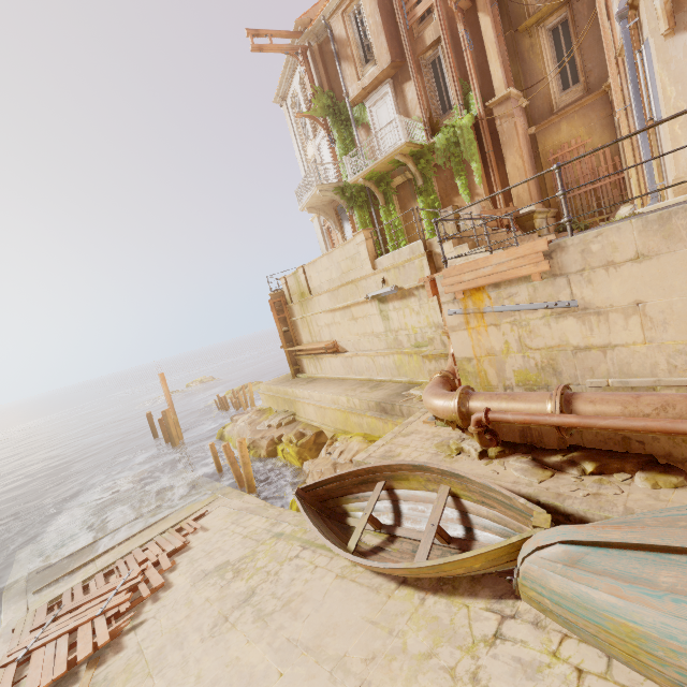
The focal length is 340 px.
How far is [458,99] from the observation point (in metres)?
14.0

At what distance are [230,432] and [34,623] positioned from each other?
12964 mm

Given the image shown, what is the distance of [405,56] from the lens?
15.3 m

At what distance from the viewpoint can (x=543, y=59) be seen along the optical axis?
43.5 ft

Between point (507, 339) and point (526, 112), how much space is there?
13.3 m

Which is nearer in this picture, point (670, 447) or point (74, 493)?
point (670, 447)

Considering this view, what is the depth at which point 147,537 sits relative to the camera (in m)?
12.2

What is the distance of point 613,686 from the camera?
2.93m

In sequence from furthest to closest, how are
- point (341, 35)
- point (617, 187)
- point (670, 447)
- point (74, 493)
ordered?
point (74, 493) > point (341, 35) > point (617, 187) > point (670, 447)

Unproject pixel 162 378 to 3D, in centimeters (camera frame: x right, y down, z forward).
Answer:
(-1265, 244, 2403)

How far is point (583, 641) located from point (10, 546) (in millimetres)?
24852

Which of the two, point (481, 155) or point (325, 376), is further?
point (325, 376)

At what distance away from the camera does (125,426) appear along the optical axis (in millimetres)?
43000

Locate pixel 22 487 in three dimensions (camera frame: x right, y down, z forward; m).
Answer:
(-26.15, 11.74, 27.94)

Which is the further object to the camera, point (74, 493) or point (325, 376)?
point (74, 493)

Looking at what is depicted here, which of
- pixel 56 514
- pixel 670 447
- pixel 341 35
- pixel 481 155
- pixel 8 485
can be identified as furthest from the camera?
pixel 8 485

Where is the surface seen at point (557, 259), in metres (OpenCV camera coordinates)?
(3.01, -1.19, 4.84)

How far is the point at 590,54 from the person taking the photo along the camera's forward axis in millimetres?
12172

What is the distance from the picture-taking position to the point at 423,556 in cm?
498

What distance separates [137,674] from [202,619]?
108 centimetres

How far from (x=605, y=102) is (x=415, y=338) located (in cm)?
1070

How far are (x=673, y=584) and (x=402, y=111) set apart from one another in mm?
18515

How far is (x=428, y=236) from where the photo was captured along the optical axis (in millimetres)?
16281
